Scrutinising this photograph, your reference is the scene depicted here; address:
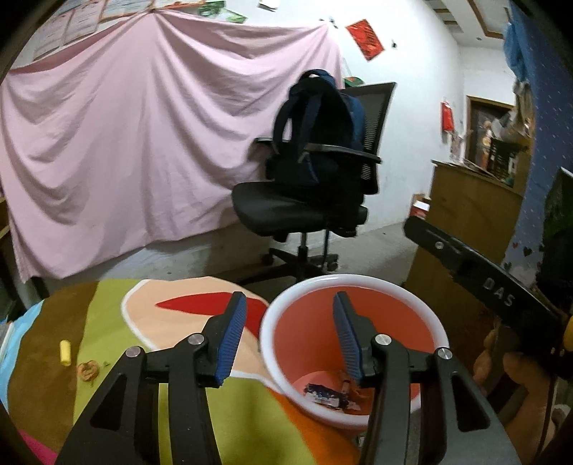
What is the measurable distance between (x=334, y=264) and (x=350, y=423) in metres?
1.091

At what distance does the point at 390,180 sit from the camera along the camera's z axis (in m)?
1.686

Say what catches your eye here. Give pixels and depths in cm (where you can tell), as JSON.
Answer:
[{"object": "colourful tablecloth", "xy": [107, 315], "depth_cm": 19.3}, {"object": "brown peel", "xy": [88, 372]}, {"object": "wooden cabinet", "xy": [469, 222], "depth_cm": 57.3}, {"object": "blue backpack", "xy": [315, 172], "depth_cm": 61.5}, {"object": "yellow scrap", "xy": [64, 352]}, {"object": "pink sheet", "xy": [136, 143], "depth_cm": 67.8}]

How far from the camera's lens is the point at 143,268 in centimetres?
91.1

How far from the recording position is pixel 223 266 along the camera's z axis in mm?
1160

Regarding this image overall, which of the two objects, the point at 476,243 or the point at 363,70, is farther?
the point at 363,70

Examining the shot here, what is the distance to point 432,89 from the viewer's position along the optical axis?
158.0cm

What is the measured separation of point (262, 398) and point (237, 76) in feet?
3.523

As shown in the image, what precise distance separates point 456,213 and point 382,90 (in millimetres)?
511

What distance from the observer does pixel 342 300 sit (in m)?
0.106

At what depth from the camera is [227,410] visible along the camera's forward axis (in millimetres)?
136

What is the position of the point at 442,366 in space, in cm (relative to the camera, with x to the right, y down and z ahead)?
(5.7, 4.6, 5.6)

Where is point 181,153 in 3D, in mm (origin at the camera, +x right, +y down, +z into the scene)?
(-456, -378, 806)

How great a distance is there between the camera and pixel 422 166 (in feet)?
6.343

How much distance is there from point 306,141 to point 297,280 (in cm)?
57.5

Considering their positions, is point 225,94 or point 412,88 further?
point 412,88

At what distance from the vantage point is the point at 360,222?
705 mm

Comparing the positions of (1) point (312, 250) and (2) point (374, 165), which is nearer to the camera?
(2) point (374, 165)
